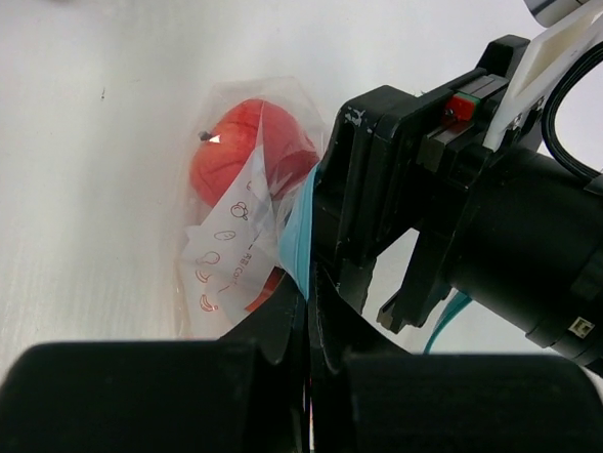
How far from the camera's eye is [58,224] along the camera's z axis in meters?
0.20

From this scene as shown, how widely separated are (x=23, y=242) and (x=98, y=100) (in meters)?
0.09

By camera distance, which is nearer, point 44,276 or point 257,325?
point 257,325

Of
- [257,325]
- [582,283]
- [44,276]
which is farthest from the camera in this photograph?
[44,276]

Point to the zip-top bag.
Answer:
[229,246]

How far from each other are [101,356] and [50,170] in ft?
0.69

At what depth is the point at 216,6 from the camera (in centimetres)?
26.1

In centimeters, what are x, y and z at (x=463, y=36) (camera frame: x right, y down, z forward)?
(15.0, -17.7, 36.5)

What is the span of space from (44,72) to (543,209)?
0.24 m

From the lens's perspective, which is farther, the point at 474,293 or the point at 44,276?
the point at 44,276

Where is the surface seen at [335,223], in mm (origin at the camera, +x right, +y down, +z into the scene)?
(11, -1, 128)

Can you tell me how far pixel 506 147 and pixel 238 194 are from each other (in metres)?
0.11

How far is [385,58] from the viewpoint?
319 millimetres

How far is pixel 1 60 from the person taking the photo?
204 millimetres

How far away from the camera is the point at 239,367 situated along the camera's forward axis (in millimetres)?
34

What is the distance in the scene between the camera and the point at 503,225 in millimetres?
124

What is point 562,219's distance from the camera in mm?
118

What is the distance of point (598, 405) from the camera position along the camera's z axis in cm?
3.1
